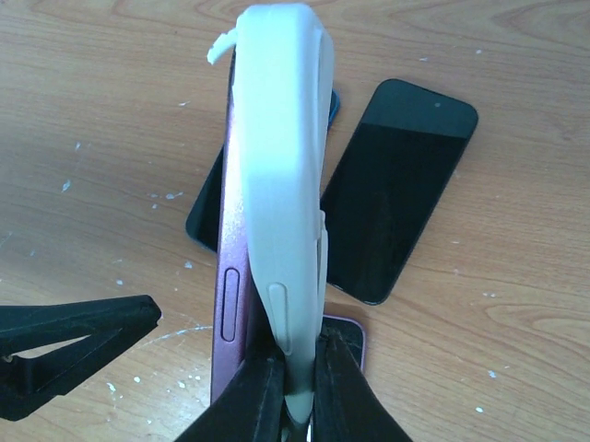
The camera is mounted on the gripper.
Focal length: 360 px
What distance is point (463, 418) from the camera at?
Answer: 221 mm
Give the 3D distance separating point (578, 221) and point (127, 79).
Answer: 366 mm
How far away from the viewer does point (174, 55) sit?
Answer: 315 mm
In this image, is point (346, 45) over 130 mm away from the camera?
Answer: Yep
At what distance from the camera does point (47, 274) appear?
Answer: 325 mm
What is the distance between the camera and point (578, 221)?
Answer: 217 mm
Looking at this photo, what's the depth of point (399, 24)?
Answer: 262 mm
